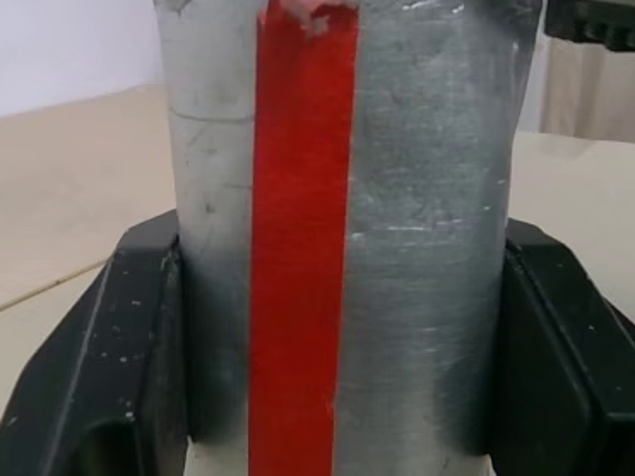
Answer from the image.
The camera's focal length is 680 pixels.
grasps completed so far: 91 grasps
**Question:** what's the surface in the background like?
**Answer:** it's a plain, pale beige surface.

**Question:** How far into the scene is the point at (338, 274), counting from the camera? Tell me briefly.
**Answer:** The depth at the point at (338, 274) is 2.6 in.

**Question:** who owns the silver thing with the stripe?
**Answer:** can't tell from the photo

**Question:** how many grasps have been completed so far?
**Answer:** 91 grasps have been completed so far.

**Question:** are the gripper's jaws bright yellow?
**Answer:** no, they're black.

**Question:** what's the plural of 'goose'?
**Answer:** geese

